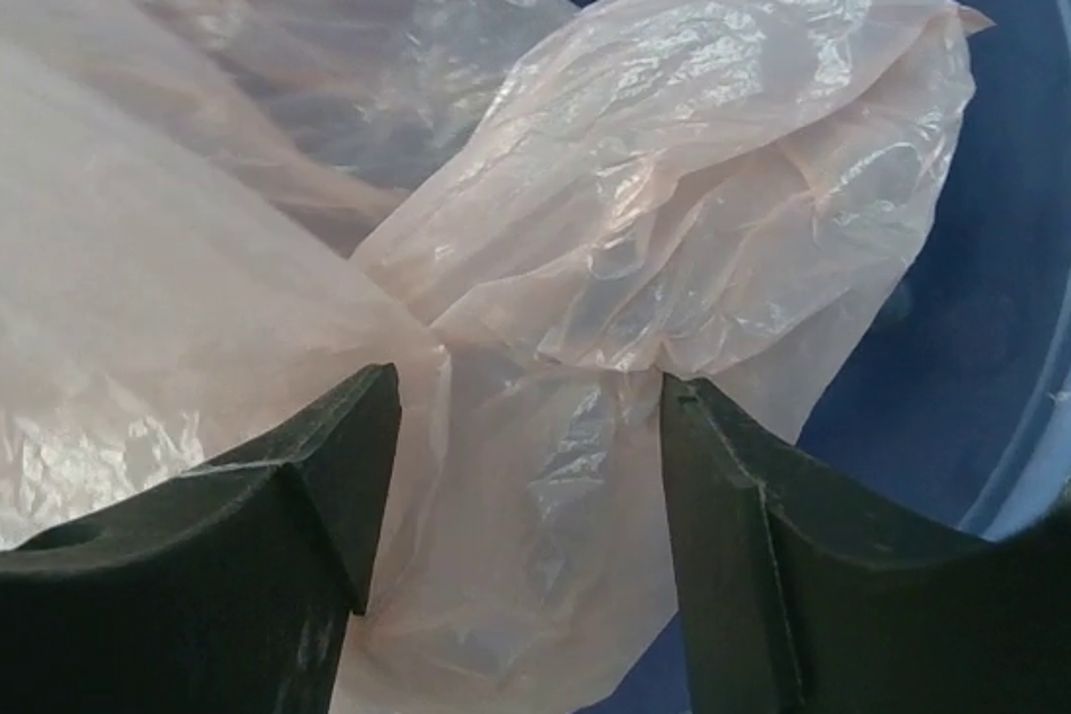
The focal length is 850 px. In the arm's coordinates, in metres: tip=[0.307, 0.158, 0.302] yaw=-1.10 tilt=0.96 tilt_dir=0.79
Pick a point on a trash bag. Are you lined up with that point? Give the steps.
Trash bag: pixel (619, 186)
Spot straight below the gripper: (541, 377)
Offset right in the picture: about 0.015 m
Offset up in the picture: about 0.035 m
Picture right, in the arm's axes = (cos(yaw), sin(yaw)) = (cos(-1.10), sin(-1.10)) = (0.454, -0.891)
Picture up, in the arm's axes = (-sin(yaw), cos(yaw)) = (0.891, 0.454)
Move = offset right * picture right + offset up * picture up = 0.015 * (0.454, -0.891) + 0.035 * (0.891, 0.454) = (0.038, 0.003) m
Goal = tip + move = (0.307, 0.158) + (0.038, 0.003) = (0.345, 0.161) m
Length of the move = sqrt(0.038^2 + 0.003^2) = 0.038 m
Lined up (within 0.02 m)? 0.038 >= 0.02, so no
